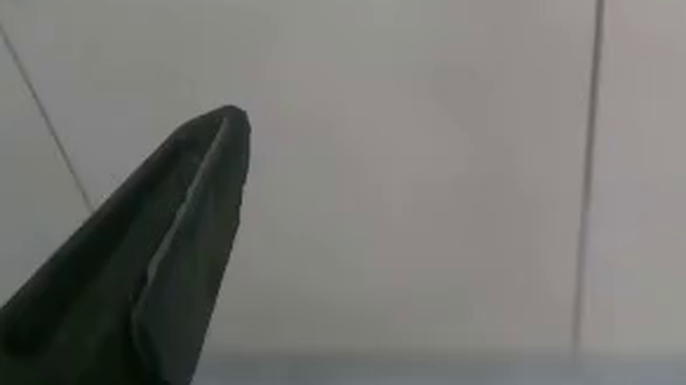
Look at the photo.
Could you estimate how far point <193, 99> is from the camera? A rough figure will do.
66 cm
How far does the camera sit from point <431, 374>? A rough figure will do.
80 cm
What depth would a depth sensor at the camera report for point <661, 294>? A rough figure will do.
75 cm
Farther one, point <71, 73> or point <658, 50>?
Point <71, 73>
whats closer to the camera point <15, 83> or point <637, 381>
Point <15, 83>
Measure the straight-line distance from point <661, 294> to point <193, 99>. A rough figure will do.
49 cm
